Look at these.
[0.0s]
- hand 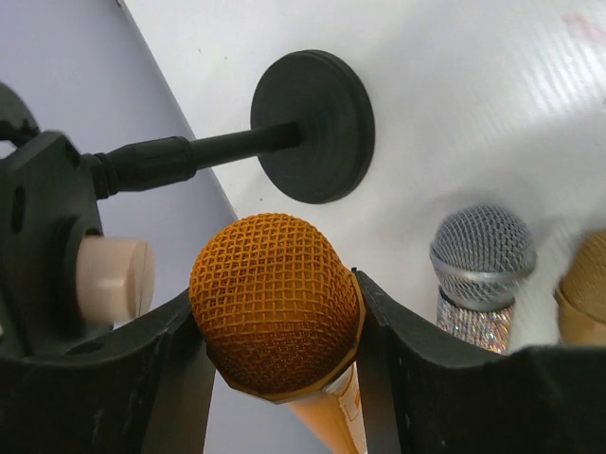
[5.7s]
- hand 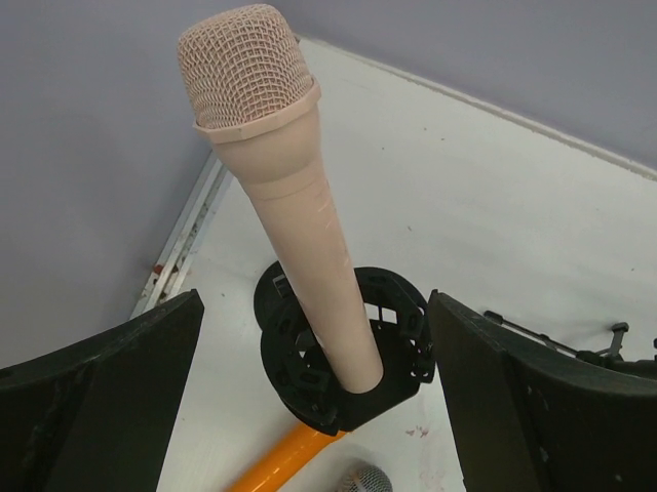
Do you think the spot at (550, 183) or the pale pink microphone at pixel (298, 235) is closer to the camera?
the pale pink microphone at pixel (298, 235)
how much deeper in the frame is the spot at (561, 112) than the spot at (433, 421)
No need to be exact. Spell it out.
eight centimetres
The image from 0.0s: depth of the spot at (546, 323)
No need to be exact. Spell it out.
twenty-one centimetres
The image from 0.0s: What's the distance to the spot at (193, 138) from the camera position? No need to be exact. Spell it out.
forty-three centimetres
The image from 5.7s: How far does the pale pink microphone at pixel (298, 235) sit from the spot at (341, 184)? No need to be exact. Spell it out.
thirty-four centimetres
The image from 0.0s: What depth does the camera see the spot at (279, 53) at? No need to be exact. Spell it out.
twenty-eight centimetres
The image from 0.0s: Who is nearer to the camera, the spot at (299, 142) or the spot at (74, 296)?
the spot at (74, 296)
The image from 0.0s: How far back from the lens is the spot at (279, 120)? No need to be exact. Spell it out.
twenty-eight centimetres
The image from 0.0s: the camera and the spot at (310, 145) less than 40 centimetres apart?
yep
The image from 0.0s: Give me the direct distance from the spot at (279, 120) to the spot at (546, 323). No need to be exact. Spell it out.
twenty-two centimetres
